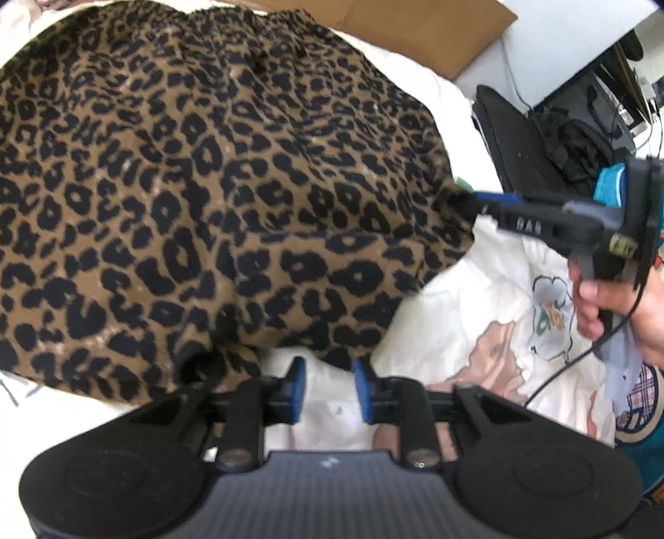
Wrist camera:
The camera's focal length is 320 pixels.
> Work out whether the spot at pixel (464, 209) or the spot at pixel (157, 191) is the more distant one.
The spot at pixel (464, 209).
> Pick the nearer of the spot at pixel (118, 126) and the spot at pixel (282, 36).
The spot at pixel (118, 126).
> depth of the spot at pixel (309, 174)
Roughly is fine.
21 cm.
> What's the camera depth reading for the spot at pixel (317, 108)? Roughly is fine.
28 cm.
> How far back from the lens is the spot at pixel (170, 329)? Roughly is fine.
15 cm.
